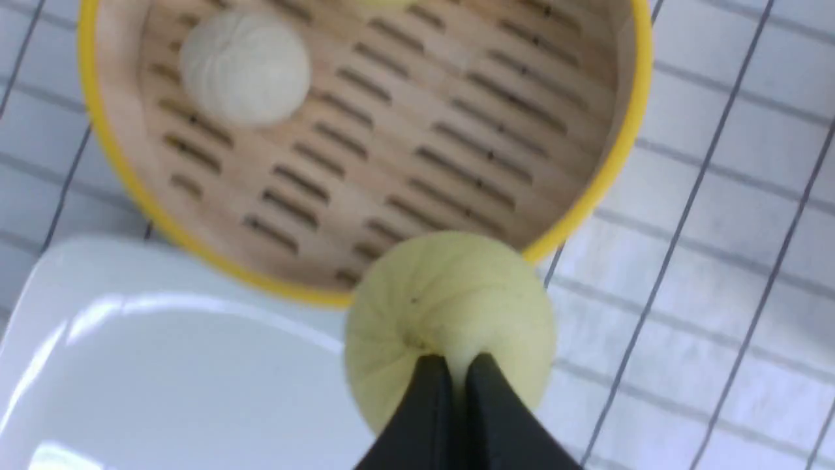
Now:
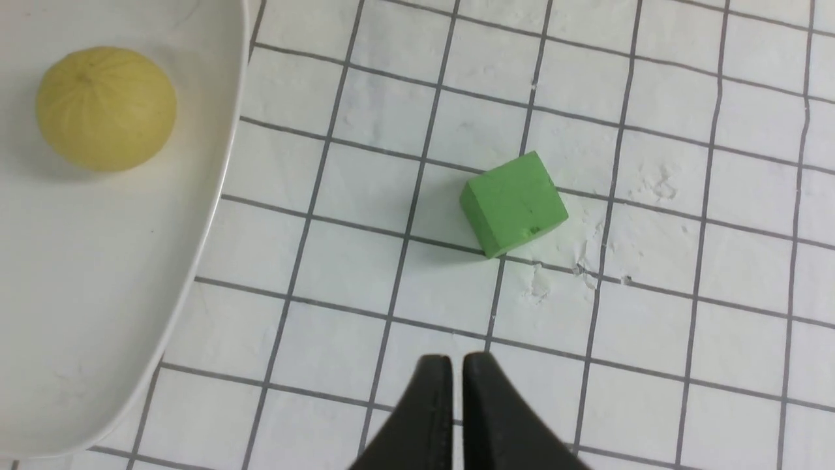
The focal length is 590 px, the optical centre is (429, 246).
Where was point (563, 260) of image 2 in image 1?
out of view
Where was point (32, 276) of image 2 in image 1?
out of view
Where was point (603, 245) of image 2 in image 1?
out of view
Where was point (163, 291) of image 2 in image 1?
out of view
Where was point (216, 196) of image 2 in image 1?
out of view
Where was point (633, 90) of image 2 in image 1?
out of view
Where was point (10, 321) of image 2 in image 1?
out of view
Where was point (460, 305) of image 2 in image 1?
out of view
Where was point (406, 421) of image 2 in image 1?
on the gripper
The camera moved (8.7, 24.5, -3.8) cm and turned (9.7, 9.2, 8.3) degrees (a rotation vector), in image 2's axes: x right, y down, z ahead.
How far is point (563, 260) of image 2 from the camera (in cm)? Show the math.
Same point in image 1: out of view, so can't triangulate
Depth ≈ 29.0 cm
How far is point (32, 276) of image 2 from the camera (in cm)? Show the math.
Same point in image 1: out of view, so can't triangulate
Depth ≈ 26.6 cm
